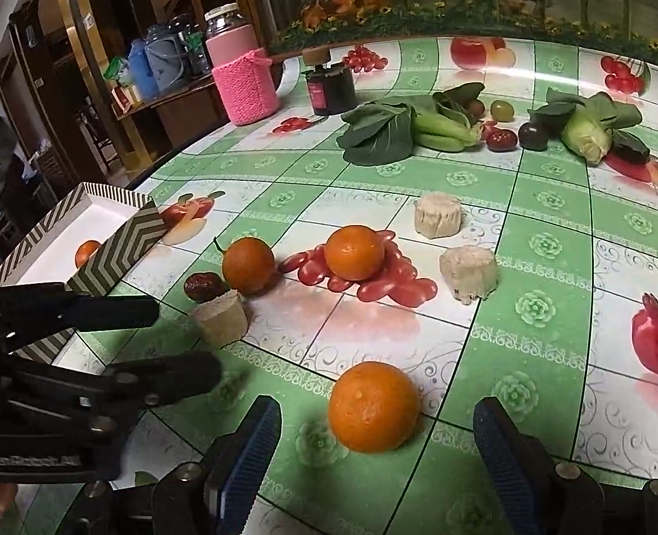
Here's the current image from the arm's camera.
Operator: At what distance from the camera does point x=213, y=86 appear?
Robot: about 1310 mm
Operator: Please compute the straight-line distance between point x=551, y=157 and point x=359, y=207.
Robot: about 175 mm
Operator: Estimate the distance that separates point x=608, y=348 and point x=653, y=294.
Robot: about 56 mm
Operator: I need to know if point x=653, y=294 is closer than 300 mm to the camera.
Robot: yes
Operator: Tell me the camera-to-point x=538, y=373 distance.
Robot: about 125 mm
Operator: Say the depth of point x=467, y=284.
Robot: about 154 mm
